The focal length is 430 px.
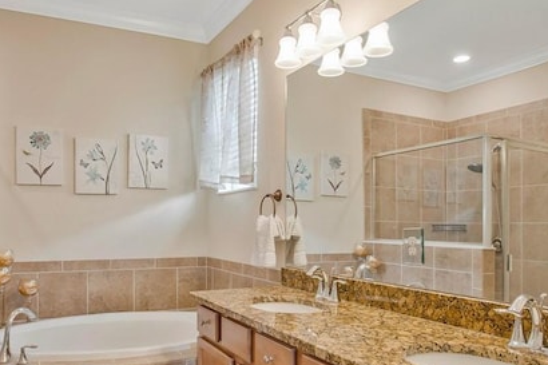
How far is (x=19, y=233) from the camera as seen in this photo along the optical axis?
9.04ft

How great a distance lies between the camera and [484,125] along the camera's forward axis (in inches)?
59.1

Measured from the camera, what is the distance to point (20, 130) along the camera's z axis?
9.18 feet

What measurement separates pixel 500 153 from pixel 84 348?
2.66 m

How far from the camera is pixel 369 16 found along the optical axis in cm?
199

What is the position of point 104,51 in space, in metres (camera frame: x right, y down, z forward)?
(-1.24, -0.95, 3.15)

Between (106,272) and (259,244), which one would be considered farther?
(106,272)

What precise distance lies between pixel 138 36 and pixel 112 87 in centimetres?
44

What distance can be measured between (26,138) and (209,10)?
157 cm

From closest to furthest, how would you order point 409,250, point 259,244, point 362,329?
point 362,329, point 409,250, point 259,244

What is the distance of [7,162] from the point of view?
109 inches

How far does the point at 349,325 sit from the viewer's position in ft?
4.82

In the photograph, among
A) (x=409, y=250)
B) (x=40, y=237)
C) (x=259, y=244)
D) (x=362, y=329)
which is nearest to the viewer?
(x=362, y=329)

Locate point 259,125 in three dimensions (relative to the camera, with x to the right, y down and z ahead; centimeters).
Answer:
(-10, -34, 269)

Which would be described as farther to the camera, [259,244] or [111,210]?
[111,210]

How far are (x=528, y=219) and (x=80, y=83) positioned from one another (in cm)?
284

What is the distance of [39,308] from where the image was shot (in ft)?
9.00

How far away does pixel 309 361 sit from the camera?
127 cm

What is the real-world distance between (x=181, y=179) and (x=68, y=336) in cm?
139

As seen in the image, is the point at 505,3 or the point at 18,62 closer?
the point at 505,3

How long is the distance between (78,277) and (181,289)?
30.5 inches

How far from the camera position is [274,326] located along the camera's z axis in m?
1.44

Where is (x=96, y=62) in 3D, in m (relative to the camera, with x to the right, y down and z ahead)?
(-1.29, -0.87, 3.11)
